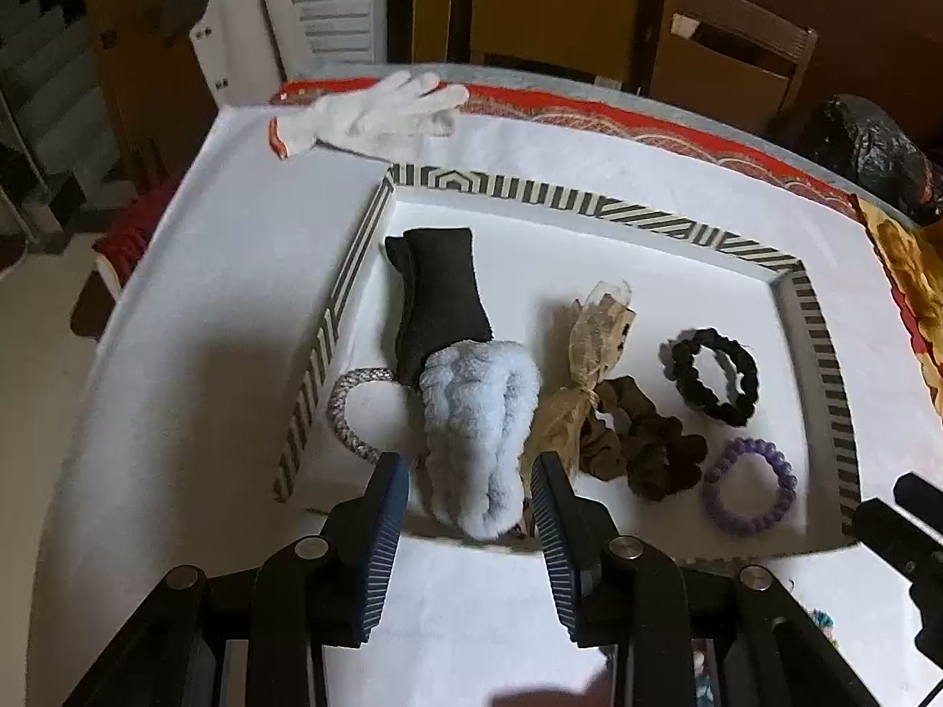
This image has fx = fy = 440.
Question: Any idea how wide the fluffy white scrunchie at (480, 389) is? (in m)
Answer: 0.042 m

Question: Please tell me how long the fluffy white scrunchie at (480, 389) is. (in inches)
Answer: 3.2 in

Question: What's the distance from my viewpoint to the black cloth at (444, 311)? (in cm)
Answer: 22.2 cm

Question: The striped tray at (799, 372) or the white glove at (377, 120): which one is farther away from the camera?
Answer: The white glove

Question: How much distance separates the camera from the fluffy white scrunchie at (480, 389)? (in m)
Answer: 0.176 m

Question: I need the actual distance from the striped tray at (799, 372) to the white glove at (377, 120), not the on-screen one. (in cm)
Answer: 41.2 cm

